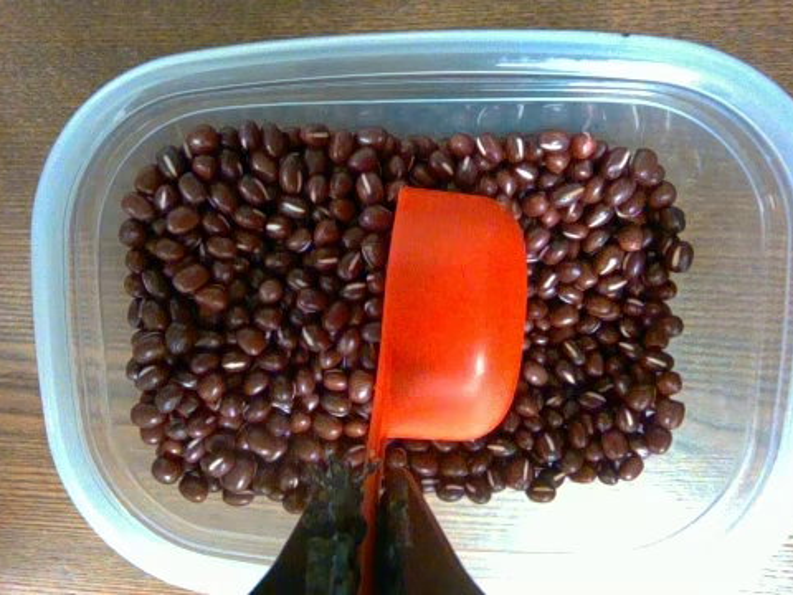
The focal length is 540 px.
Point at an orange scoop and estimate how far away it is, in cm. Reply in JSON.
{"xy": [456, 278], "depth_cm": 10.6}
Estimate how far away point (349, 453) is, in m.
0.13
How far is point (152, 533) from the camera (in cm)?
11.9
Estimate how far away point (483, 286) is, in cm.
10.7
